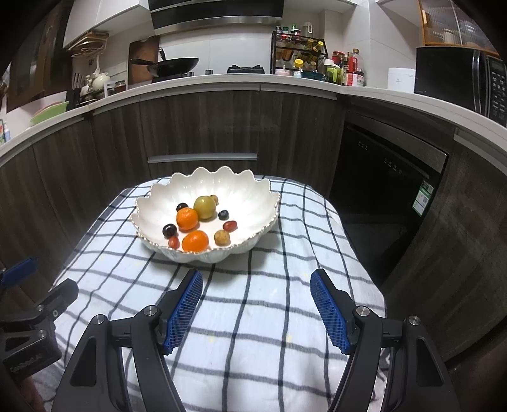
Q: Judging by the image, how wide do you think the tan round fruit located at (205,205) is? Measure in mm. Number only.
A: 40
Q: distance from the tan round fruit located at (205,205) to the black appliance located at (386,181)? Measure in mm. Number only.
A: 539
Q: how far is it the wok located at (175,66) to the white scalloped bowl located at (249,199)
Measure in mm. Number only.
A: 967
